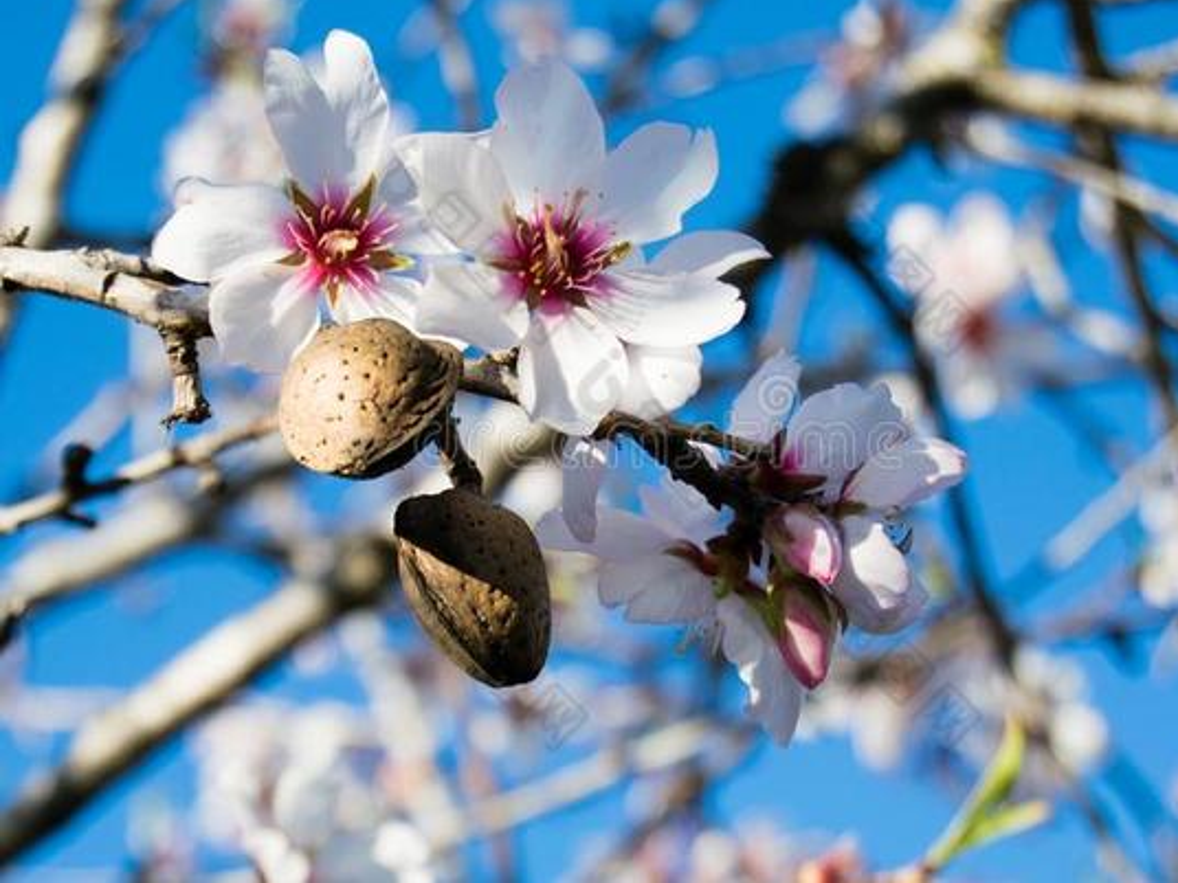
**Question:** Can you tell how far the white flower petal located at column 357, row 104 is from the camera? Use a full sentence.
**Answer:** From where the picture was taken, the white flower petal located at column 357, row 104 is about 35.3 cm away.

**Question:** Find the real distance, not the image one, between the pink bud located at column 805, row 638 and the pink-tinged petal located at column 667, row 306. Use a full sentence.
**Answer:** The actual distance between the pink bud located at column 805, row 638 and the pink-tinged petal located at column 667, row 306 is close to 5.6 cm.

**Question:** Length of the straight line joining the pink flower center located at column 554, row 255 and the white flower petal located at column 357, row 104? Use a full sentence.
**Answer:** The estimated distance from the white flower petal located at column 357, row 104 to the pink flower center located at column 554, row 255 is 4.2 cm.

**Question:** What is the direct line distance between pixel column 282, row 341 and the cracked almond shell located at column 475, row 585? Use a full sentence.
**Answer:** The distance from pixel column 282, row 341 to the cracked almond shell located at column 475, row 585 is 5.0 cm.

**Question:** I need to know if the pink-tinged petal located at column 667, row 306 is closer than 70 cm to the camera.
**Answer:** Yes

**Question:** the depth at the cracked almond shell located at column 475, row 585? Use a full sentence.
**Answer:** From the viewpoint of this photo, the cracked almond shell located at column 475, row 585 is 32.4 cm away.

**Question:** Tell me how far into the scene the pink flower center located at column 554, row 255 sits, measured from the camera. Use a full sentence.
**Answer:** The range from the camera to the pink flower center located at column 554, row 255 is 34.1 cm.

